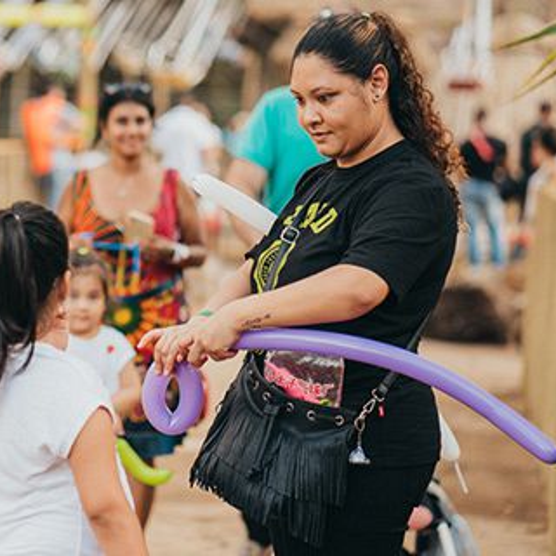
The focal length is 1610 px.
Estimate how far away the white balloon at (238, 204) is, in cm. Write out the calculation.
Endpoints: (191, 176), (271, 227)
Real size ≈ 21.4 cm
Apparent size = sqrt((271 - 191)^2 + (227 - 176)^2) = 95 px
Depth = focal length * real size / apparent size = 1610 * 21.4 / 95 = 362.7 cm
